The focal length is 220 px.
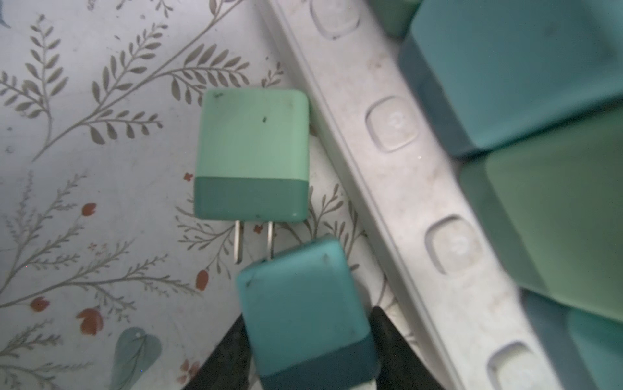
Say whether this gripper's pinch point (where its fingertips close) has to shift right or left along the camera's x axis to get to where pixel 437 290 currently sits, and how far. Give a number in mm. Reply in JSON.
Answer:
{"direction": "right", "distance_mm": 41}

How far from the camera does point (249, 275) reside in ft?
0.25

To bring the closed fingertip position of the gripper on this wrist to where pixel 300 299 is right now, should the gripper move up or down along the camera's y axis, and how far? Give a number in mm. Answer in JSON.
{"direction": "up", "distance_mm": 18}

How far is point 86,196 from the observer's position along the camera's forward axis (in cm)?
10.2

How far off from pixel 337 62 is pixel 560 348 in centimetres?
10.3

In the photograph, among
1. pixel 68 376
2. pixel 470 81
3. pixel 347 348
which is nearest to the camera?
pixel 470 81

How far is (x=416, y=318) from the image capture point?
78 millimetres

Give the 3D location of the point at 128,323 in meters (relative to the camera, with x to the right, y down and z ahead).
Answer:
(-0.083, 0.054, 0.098)

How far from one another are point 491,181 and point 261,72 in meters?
0.10

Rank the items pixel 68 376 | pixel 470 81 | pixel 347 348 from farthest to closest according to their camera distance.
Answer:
pixel 68 376
pixel 347 348
pixel 470 81

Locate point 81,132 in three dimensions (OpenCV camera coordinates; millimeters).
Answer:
(-110, -28, 104)

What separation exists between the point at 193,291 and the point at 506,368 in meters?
0.12

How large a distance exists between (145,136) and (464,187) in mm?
134

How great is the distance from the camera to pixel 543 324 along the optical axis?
6.3 cm

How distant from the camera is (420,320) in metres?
0.07

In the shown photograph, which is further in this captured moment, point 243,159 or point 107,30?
point 107,30

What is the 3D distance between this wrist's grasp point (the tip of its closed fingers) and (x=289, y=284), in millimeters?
30

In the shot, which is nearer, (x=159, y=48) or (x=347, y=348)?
(x=347, y=348)

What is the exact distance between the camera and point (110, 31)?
0.352 ft

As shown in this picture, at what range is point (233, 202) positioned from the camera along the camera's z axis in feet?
0.25

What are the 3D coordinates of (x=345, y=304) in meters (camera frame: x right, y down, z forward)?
(0.011, 0.034, 0.074)

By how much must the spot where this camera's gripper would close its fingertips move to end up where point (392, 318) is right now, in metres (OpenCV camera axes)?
(0.037, 0.001, 0.004)

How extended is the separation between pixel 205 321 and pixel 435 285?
0.10m

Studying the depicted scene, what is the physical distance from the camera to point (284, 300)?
75mm

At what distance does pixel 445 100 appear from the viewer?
0.06 meters

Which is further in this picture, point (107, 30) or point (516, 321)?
point (107, 30)

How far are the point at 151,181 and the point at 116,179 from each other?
1.7 cm
